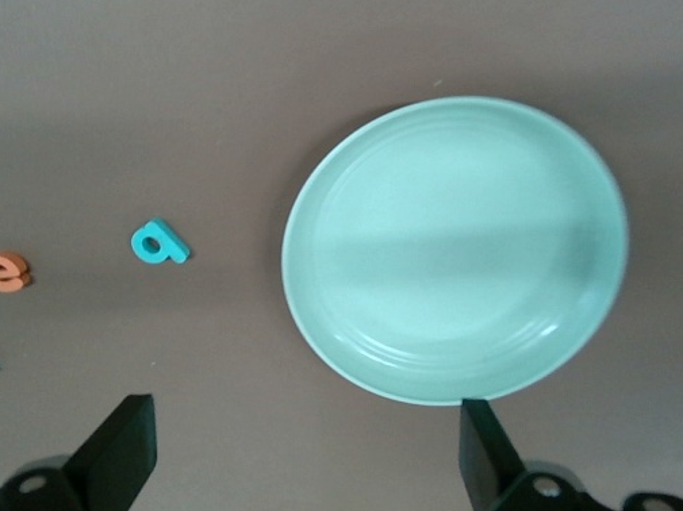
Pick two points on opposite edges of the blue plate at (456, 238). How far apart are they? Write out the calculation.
True size ~ 19.7 cm
Edge pixels: (283, 274), (626, 225)
Size in the image = sqrt((626 - 283)**2 + (274 - 225)**2) = 346 px
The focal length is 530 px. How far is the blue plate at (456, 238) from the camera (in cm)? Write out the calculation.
Distance from the camera = focal length * true size / size in the image = 530 * 19.7 / 346 = 30.2 cm
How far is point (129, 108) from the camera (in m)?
0.296
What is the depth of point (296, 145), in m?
0.303
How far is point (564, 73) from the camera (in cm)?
28.7
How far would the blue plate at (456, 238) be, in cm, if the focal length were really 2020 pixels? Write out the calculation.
Distance from the camera = focal length * true size / size in the image = 2020 * 19.7 / 346 = 115.0 cm
